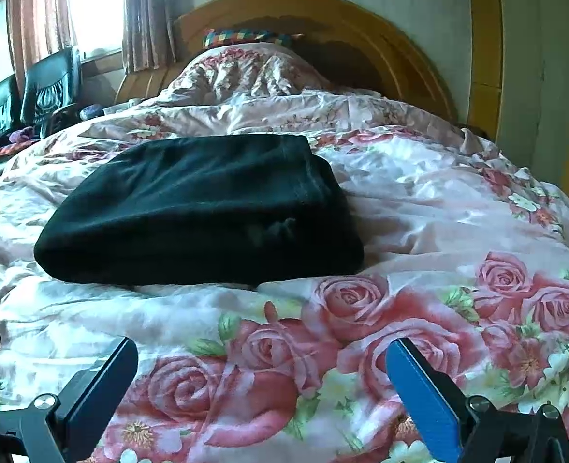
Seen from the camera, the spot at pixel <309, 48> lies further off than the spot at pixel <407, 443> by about 1397 mm.
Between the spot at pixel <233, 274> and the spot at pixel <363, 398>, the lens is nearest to the spot at pixel <363, 398>.
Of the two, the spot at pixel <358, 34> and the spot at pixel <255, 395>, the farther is the spot at pixel <358, 34>.
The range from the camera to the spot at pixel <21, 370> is 139 mm.
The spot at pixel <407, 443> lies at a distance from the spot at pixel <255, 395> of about 92 mm.
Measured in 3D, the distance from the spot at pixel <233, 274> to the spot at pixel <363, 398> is 129 mm.
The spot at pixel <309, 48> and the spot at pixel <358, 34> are 322 mm apart.
